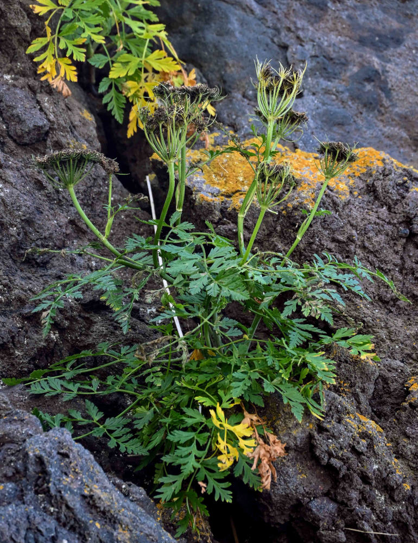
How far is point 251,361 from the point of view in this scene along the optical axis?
2336mm

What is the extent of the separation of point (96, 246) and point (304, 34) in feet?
9.84

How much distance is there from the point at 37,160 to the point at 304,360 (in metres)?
1.63

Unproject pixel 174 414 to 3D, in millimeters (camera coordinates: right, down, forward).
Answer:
(-159, 659, 2186)

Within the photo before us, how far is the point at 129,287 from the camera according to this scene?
3064 millimetres

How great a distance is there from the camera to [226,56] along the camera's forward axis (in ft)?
13.4

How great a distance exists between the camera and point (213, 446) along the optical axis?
207 centimetres

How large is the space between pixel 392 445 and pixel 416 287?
41.1 inches

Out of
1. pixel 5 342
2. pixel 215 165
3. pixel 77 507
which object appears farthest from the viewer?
pixel 215 165

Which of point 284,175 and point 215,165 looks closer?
point 284,175

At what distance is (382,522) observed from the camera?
229 cm

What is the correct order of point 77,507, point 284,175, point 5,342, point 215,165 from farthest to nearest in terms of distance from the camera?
point 215,165 → point 5,342 → point 284,175 → point 77,507

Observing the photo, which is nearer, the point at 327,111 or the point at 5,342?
the point at 5,342

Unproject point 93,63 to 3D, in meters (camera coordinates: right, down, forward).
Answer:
(-0.85, -1.53, 3.49)

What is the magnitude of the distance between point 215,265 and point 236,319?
1053 mm

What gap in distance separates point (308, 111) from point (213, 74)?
33.9 inches

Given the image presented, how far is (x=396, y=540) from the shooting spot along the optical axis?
7.39ft

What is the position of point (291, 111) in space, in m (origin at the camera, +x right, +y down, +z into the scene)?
(0.43, -0.83, 2.47)

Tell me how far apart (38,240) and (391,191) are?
7.91ft

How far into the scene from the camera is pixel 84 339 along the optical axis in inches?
115

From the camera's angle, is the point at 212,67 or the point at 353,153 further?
the point at 212,67

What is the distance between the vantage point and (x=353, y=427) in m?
2.43

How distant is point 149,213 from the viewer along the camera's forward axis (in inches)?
146
